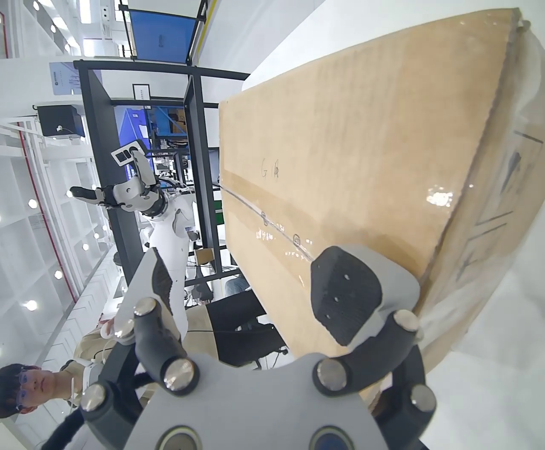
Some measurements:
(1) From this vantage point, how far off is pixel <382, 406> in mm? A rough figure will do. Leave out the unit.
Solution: 61
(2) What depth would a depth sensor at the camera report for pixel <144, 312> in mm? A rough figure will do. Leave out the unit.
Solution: 73
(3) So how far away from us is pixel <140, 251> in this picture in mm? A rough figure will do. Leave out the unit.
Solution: 901
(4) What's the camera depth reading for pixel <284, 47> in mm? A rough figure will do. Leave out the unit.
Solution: 390
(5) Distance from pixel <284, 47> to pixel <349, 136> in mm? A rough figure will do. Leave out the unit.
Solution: 422
